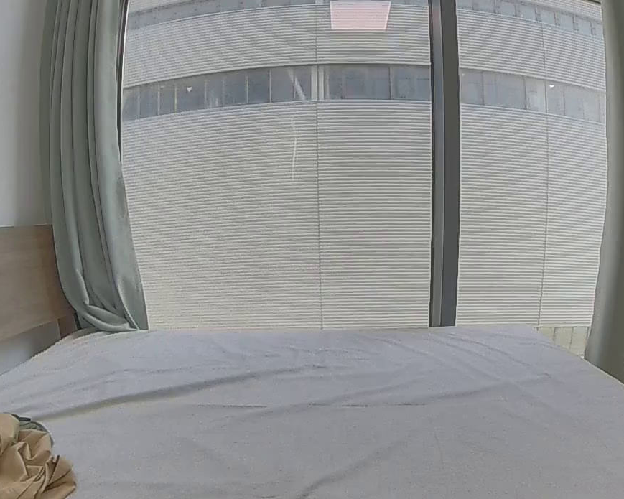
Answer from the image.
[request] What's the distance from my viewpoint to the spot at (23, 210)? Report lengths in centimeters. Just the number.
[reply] 135.2
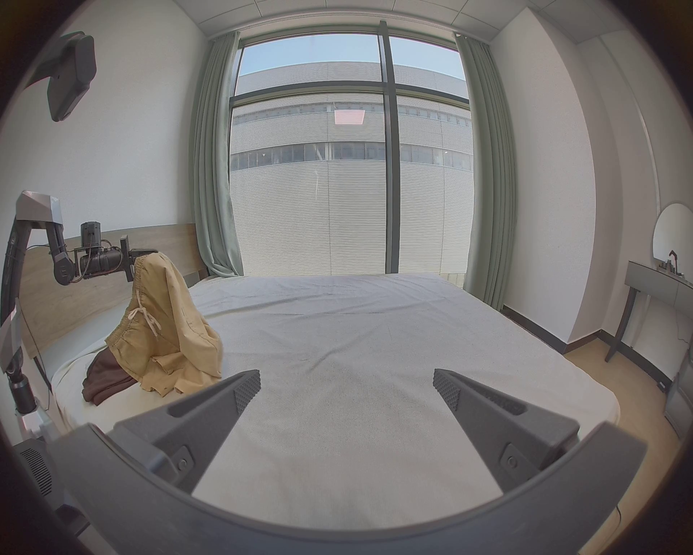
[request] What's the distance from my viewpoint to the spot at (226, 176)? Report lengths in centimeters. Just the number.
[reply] 125.0
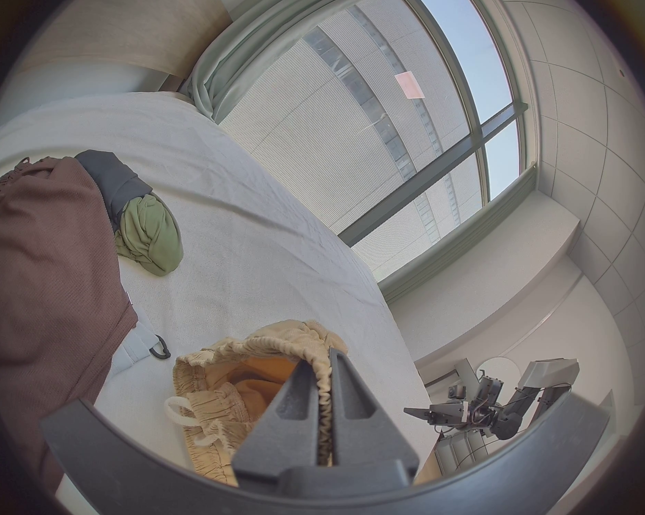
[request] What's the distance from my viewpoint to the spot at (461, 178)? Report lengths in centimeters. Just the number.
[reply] 132.7
